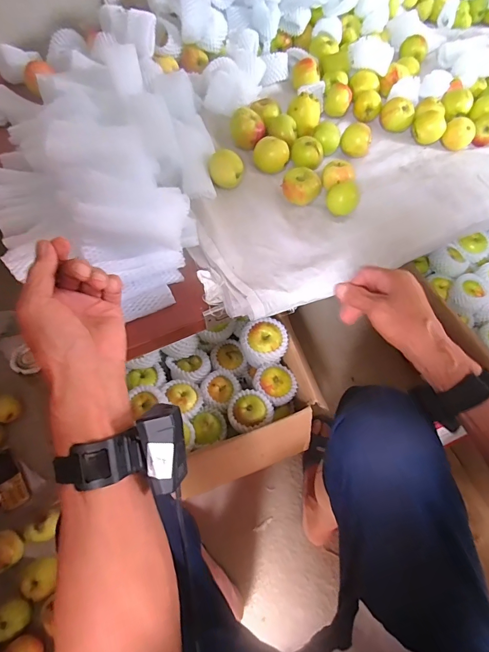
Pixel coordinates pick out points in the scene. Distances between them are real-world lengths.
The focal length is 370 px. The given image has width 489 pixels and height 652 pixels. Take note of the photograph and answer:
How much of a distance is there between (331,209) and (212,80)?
1.082 feet

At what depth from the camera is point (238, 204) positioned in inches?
25.44

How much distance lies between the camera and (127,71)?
62.4 centimetres

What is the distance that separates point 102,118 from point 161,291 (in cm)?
30.5

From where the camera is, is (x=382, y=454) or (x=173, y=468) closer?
(x=173, y=468)

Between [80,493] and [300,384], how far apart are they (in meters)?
0.460

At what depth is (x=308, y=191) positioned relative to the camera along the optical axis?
0.622 m

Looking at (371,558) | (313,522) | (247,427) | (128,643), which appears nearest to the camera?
(128,643)

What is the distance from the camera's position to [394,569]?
384 millimetres

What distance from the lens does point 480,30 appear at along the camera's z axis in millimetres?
1022

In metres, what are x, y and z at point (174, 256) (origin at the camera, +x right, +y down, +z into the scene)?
(-0.097, -0.098, 0.523)

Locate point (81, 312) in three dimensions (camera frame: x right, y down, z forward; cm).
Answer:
(-15.3, -1.3, 35.7)

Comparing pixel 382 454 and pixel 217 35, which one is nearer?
pixel 382 454

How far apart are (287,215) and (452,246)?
1.396 ft

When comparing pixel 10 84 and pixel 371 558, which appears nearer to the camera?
pixel 371 558

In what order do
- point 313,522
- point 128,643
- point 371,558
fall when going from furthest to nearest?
point 313,522 > point 371,558 > point 128,643

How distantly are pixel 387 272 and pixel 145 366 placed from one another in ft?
1.599

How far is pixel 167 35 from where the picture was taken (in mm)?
791

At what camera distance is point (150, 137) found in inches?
23.38

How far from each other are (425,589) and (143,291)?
47.0 centimetres

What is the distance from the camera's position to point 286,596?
0.720 meters

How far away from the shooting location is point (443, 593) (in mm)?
347

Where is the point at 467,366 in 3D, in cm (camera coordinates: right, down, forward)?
(22.4, 4.0, 36.1)
